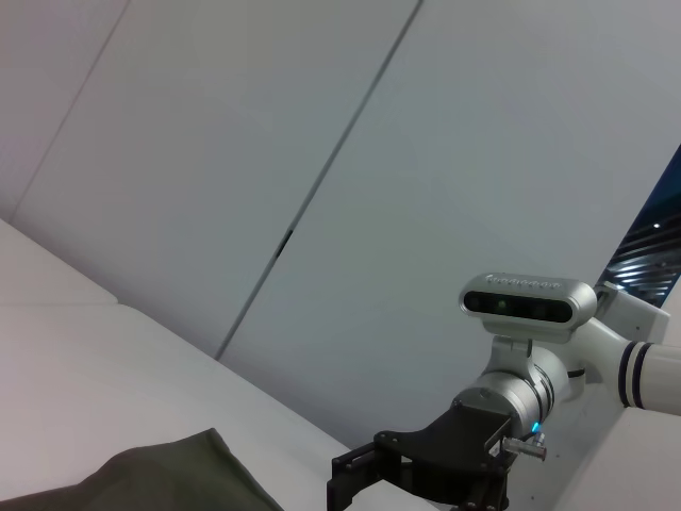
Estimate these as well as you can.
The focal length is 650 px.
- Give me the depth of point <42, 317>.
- 27.5 inches.
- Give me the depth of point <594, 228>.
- 33.4 inches.
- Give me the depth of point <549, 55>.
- 33.8 inches.
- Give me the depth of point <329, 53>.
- 35.8 inches.
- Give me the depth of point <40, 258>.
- 35.6 inches.
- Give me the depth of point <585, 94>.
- 33.5 inches.
